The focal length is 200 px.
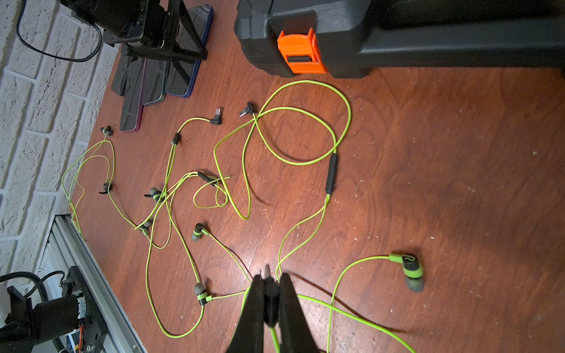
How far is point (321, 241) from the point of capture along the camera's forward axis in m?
0.19

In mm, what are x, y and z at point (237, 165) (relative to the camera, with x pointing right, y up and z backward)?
(-45, 9, -253)

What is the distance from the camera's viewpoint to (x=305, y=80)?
0.719ft

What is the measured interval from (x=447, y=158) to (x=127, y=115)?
1.674 ft

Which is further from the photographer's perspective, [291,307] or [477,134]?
[477,134]

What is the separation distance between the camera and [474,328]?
5.21 inches

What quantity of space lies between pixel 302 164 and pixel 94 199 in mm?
495

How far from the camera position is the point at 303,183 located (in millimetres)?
206

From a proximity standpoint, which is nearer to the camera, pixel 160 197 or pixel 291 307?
pixel 291 307

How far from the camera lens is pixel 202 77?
1.029 feet

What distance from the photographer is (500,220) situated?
0.13 m

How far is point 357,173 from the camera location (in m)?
0.18

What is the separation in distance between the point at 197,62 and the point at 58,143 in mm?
470

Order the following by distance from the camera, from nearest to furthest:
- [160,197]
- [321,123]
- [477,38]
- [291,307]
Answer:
[291,307], [477,38], [321,123], [160,197]

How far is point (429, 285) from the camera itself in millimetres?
146

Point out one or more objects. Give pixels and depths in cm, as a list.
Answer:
- dark plug (271,290): 8.0 cm
- earphones (413,272): 14.4 cm

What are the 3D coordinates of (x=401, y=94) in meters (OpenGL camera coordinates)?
(0.112, 0.064, -0.172)

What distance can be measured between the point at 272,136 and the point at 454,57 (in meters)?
0.16
